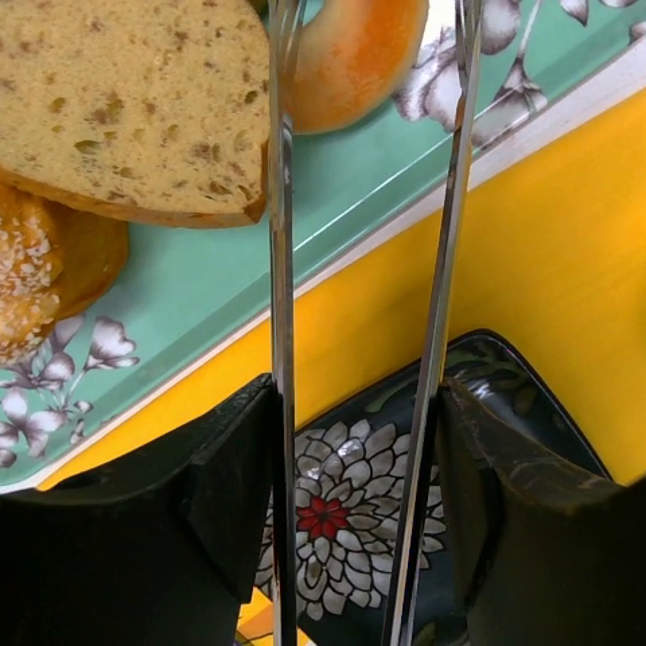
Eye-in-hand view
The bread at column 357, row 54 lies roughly 12.3 cm from the fingertips.
